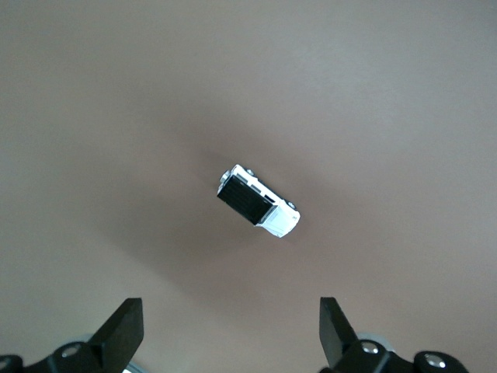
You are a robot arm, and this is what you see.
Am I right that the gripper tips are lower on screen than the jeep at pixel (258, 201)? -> Yes.
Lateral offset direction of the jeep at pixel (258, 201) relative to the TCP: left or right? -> Right.
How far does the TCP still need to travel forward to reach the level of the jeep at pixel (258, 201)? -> Approximately 26.3 cm.
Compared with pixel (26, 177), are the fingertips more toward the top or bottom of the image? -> Bottom.
